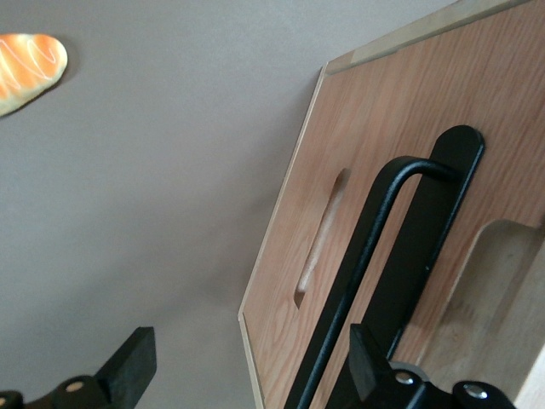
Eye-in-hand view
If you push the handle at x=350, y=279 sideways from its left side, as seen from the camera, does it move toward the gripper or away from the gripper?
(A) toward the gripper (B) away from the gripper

(B)

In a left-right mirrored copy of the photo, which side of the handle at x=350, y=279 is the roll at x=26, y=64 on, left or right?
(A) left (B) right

(B)

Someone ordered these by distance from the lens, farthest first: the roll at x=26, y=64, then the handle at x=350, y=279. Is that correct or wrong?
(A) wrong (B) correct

(B)

